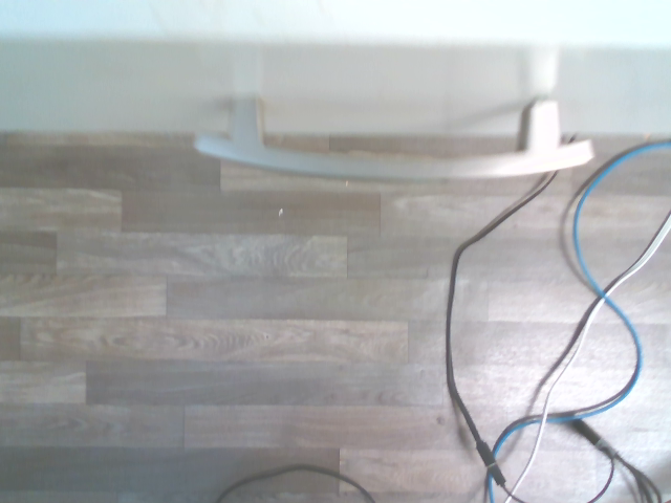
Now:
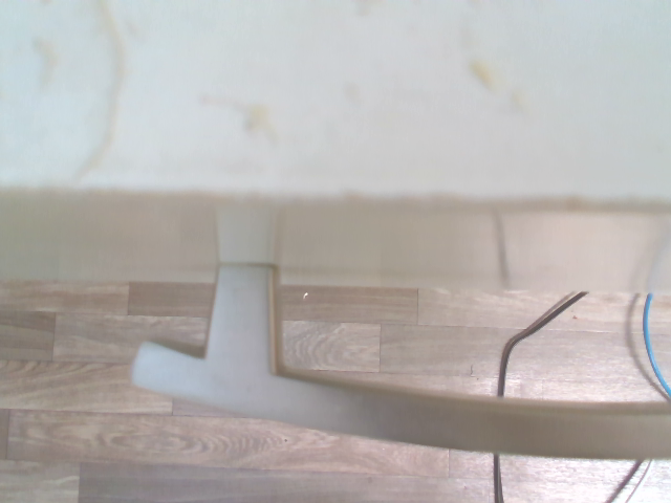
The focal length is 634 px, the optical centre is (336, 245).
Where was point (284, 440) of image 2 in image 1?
[266, 337]
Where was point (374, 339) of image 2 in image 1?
[342, 248]
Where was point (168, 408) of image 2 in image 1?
[162, 312]
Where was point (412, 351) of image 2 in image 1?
[375, 258]
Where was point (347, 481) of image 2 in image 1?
[321, 369]
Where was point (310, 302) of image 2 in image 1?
[285, 218]
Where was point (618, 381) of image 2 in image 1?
[552, 279]
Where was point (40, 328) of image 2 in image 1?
[43, 245]
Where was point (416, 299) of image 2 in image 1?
[379, 213]
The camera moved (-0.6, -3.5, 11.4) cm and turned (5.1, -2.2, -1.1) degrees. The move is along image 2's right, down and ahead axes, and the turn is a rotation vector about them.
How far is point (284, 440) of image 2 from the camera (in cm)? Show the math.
Match in image 1: (266, 337)
Lens distortion: small
Corrected for the turn = (266, 337) rotated by (-5.1, 2.2, 1.1) degrees = (287, 394)
Parallax in y = 394 - 440 = -46 px
Pixels from centre = 394 - 245 = 149 px
Depth = (focal length · move down - pixels from centre · move ahead) / parallax = (634 · (-3.5) - 149 · 11.4) / (-46) = (-2219 - 1698.6) / (-46) = -3917.6 / (-46) = 85.2 cm
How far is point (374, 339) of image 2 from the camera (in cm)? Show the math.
Match in image 1: (342, 248)
Lens distortion: small
Corrected for the turn = (342, 248) rotated by (-5.1, 2.2, 1.1) degrees = (366, 305)
Parallax in y = 305 - 339 = -34 px
Pixels from centre = 305 - 245 = 60 px
Depth = (focal length · move down - pixels from centre · move ahead) / parallax = (634 · (-3.5) - 60 · 11.4) / (-34) = (-2219 - 684) / (-34) = -2903 / (-34) = 85.4 cm
